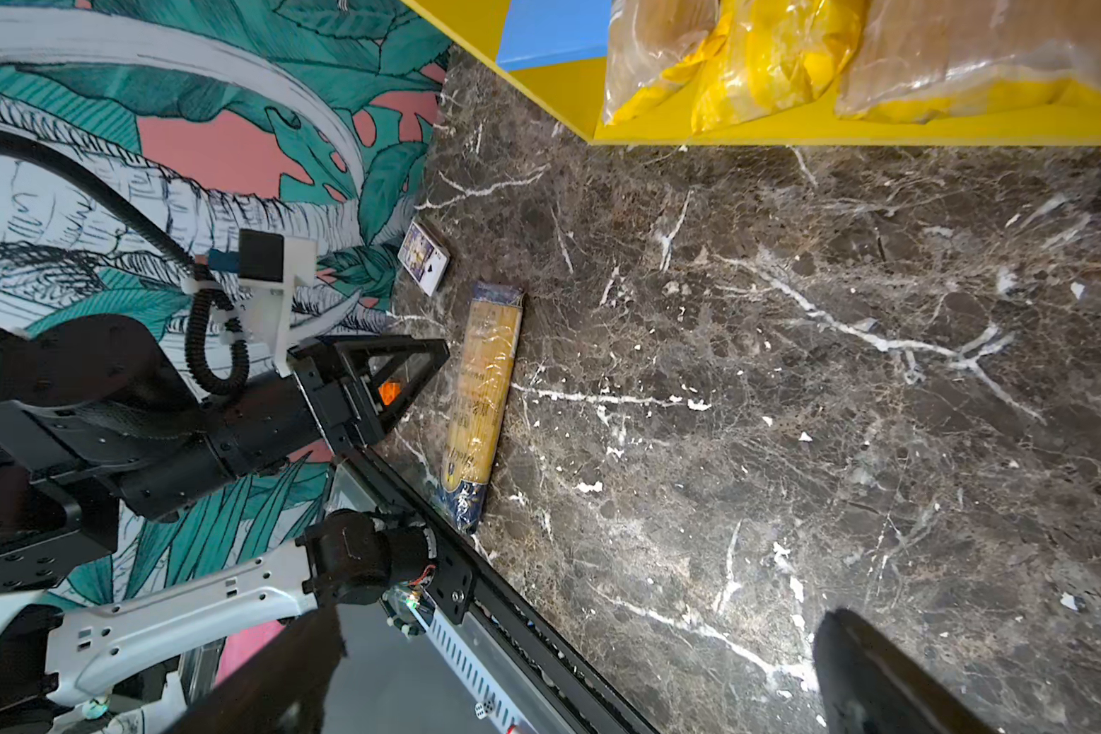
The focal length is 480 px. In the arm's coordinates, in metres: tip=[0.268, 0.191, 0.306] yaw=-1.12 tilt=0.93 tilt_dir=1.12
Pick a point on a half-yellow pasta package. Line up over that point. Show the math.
Half-yellow pasta package: pixel (780, 46)
Where the gripper would land: (858, 522)
Gap right in the picture ≈ 0.021 m (measured in the arm's xy plane; from this camera angle, the point appears left of the landing spot)
Gap up in the picture ≈ 0.198 m
Picture right, in the arm's axes = (cos(yaw), sin(yaw)) = (cos(-1.12), sin(-1.12)) = (0.436, -0.900)
Picture up, in the arm's axes = (-sin(yaw), cos(yaw)) = (0.900, 0.436)
Move = gap right × picture right + gap up × picture up = 0.021 × (0.436, -0.900) + 0.198 × (0.900, 0.436) = (0.187, 0.067) m
Target = tip + move = (0.268, 0.191) + (0.187, 0.067) = (0.455, 0.258) m
Length of the move = √(0.187² + 0.067²) = 0.199 m
Lined up before moving (within 0.02 m)? 0.199 ≥ 0.02, so no
